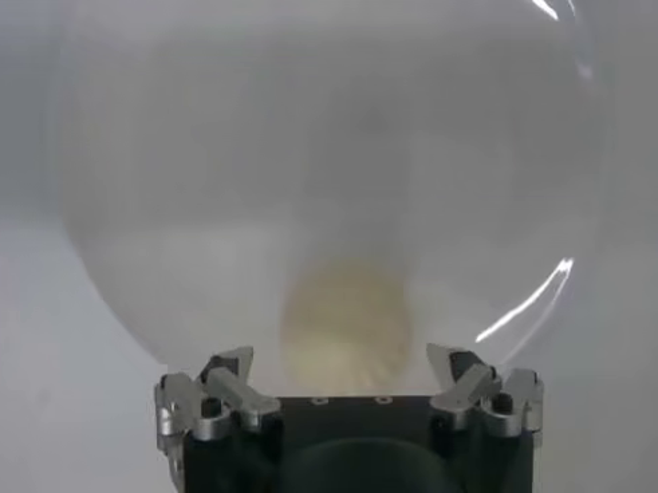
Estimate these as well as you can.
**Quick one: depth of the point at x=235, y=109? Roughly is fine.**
23 cm.

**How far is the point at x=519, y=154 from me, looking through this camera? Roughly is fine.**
25 cm.

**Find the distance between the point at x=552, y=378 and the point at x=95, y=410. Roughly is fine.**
27 cm.

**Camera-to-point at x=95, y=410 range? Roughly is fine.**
24 cm.

